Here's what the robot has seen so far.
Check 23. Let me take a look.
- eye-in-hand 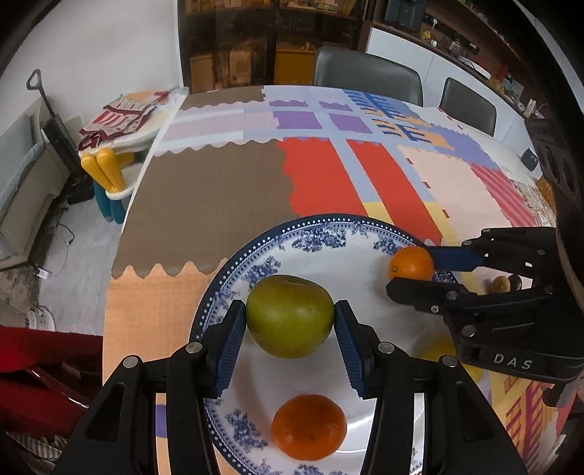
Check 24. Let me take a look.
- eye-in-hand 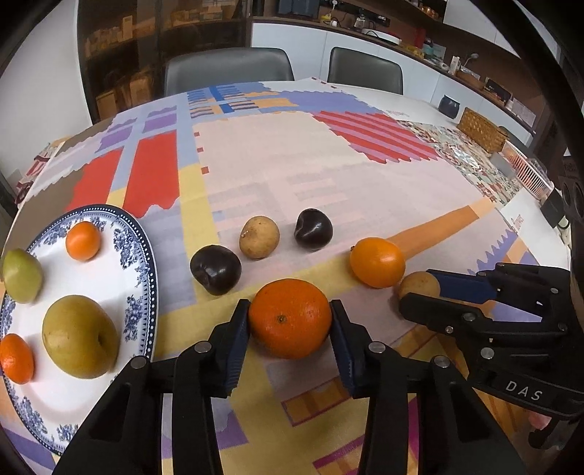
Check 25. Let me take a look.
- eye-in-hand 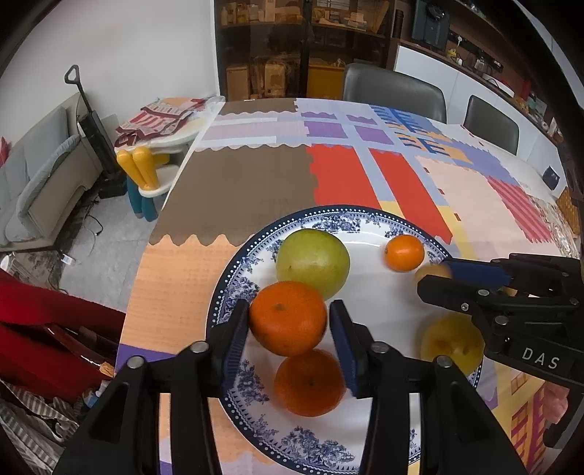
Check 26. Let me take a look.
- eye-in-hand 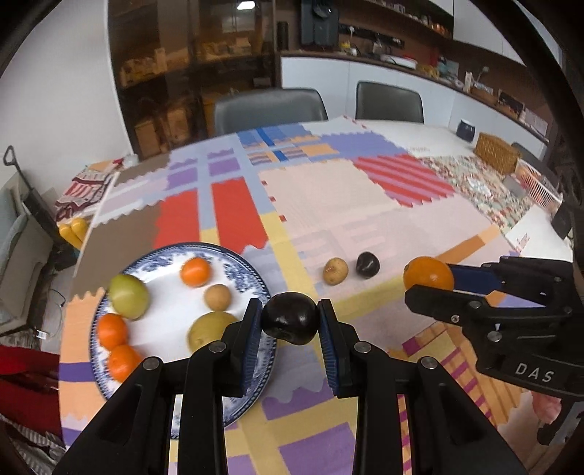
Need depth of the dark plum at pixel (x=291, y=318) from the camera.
4.1 inches
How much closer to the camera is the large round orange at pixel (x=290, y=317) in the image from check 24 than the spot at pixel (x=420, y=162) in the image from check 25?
8.0 inches
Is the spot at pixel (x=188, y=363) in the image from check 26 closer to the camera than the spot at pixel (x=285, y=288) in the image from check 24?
Yes
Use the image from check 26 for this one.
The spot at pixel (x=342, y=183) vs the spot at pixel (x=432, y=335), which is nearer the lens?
The spot at pixel (x=432, y=335)
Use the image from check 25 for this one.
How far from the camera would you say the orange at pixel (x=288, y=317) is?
3.8 inches
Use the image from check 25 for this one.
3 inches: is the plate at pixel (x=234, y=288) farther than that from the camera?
Yes
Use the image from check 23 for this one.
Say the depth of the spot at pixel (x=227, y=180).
8.5 inches
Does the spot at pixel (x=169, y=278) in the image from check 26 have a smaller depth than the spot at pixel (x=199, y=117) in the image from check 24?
Yes
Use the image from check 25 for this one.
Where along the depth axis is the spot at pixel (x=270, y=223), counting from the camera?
8.1 inches
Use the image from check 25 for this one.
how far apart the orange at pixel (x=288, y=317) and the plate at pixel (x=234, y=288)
2.7 inches
